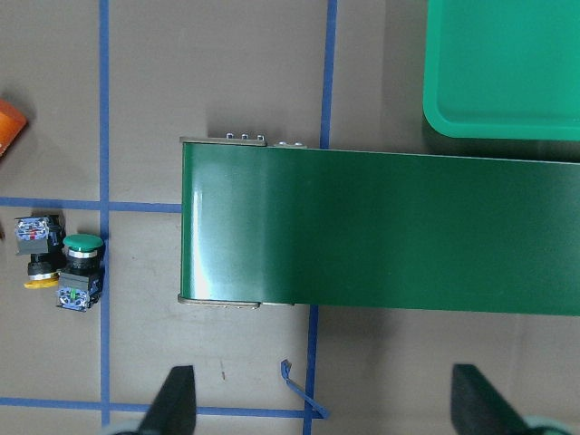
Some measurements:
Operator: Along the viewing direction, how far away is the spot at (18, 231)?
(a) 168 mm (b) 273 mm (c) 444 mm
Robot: c
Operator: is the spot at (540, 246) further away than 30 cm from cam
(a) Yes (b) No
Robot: a
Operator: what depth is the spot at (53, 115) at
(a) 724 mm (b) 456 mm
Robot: b
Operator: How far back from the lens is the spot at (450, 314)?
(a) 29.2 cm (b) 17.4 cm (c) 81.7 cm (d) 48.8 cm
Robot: d
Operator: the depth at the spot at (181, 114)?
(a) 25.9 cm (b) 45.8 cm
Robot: b
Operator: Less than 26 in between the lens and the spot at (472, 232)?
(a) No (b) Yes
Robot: b
